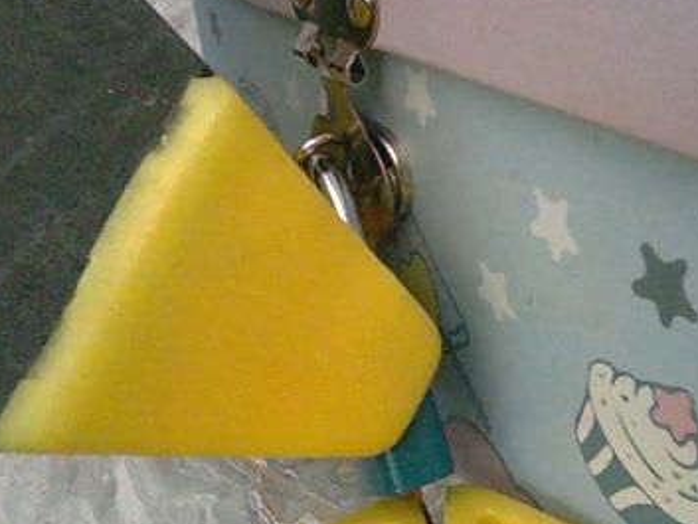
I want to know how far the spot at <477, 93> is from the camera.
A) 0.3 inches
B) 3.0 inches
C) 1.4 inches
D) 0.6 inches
B) 3.0 inches

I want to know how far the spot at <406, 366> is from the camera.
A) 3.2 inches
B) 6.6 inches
A) 3.2 inches

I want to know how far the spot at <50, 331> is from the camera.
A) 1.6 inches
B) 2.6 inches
B) 2.6 inches

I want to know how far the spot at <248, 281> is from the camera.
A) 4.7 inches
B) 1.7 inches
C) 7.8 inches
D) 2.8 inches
D) 2.8 inches

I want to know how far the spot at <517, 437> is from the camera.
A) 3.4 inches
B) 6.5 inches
A) 3.4 inches

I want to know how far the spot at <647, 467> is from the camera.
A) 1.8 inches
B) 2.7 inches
B) 2.7 inches

